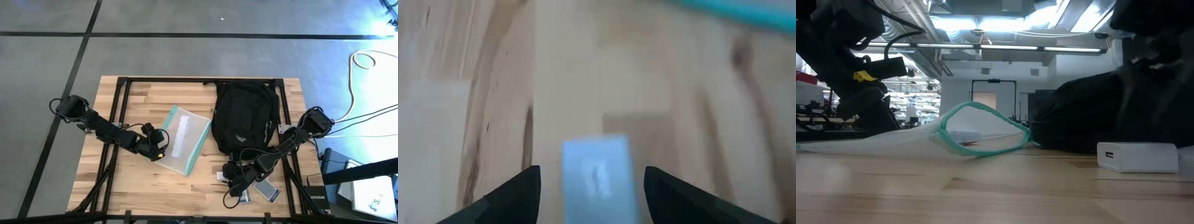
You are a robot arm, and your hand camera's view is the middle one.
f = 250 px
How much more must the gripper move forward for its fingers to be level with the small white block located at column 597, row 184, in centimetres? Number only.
0.8
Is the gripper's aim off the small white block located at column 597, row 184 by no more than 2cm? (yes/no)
yes
